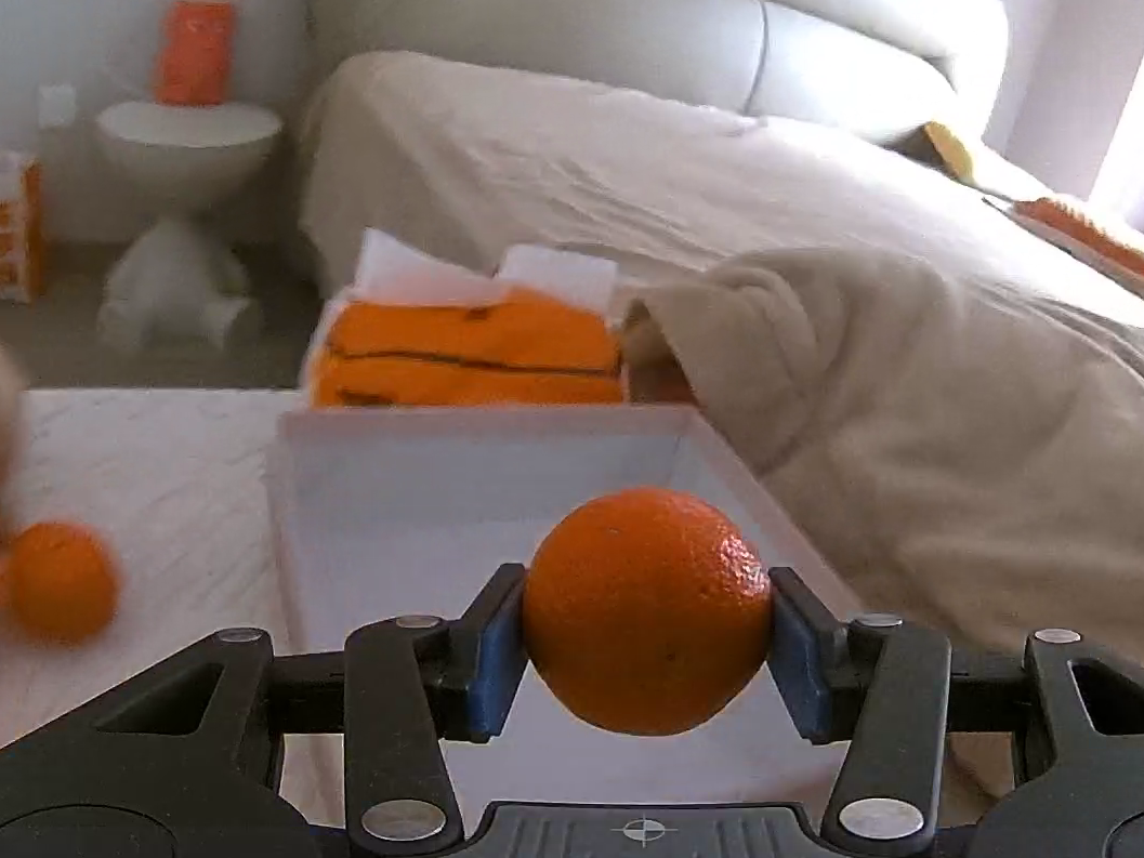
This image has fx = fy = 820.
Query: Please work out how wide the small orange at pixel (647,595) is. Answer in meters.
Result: About 0.039 metres.
